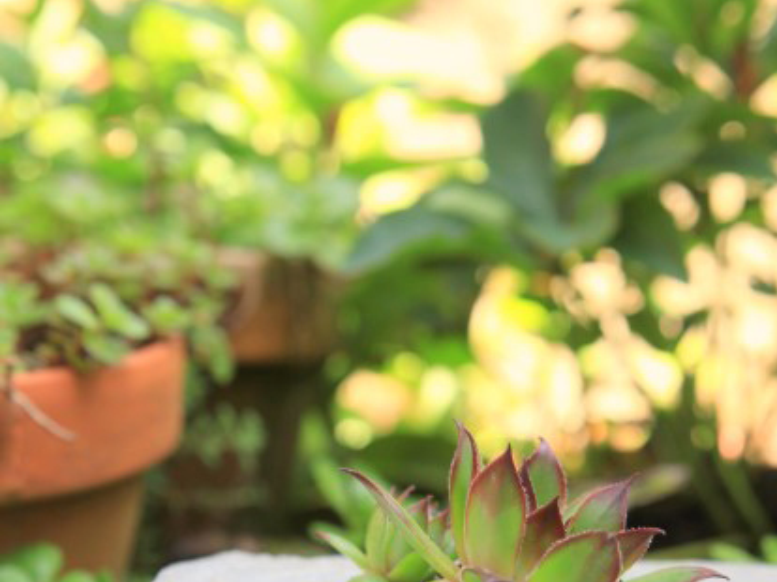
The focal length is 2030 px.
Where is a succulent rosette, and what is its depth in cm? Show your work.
Location: (520, 569)
Endpoints: (348, 554), (716, 573)
Size in pixels = sqrt((716 - 348)^2 + (573 - 554)^2) = 368 px
Real size: about 8.0 cm
Distance from the camera = focal length * real size / size in pixels = 2030 * 8.0 / 368 = 44.1 cm
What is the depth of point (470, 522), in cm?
43.6
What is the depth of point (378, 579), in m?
0.473
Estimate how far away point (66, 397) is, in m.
0.581
